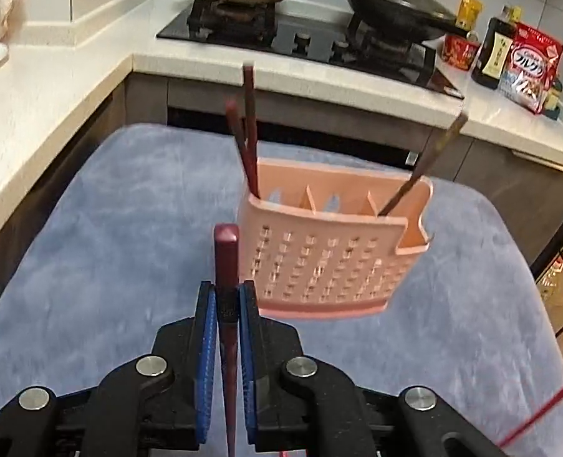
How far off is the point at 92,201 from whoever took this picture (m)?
Approximately 0.44 m.
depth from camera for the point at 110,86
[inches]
Approximately 24 in.
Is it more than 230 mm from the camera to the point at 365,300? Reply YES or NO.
YES.
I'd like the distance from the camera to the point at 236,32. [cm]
Approximately 84 cm.
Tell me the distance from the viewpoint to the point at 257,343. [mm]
Approximately 91 mm.
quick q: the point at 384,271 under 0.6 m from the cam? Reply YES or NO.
YES.
